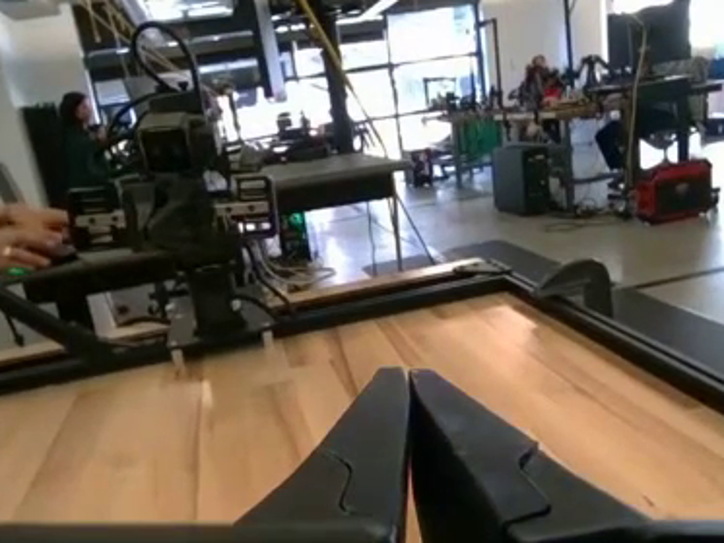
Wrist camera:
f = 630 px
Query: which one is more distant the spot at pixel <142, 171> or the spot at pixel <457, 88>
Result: The spot at pixel <457, 88> is the more distant one.
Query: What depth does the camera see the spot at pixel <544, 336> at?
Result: 66 centimeters or so.
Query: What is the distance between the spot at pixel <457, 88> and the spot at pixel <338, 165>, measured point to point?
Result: ~460 centimeters
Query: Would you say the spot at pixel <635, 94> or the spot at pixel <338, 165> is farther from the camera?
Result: The spot at pixel <635, 94> is the more distant one.
